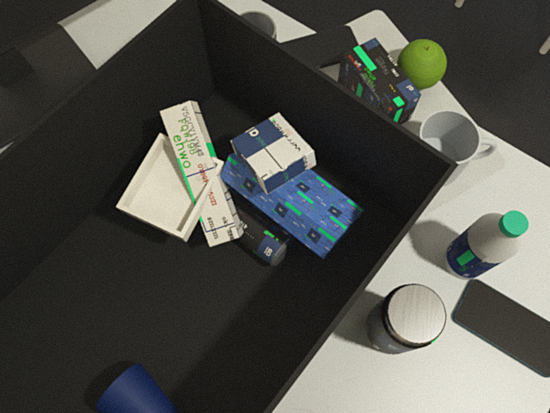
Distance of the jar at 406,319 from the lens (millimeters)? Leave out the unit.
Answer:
534
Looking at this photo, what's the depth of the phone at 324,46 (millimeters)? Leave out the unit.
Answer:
837
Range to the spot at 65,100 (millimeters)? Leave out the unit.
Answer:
567
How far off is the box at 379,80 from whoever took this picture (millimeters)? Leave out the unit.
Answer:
731
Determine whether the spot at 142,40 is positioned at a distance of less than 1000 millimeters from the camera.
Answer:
Yes
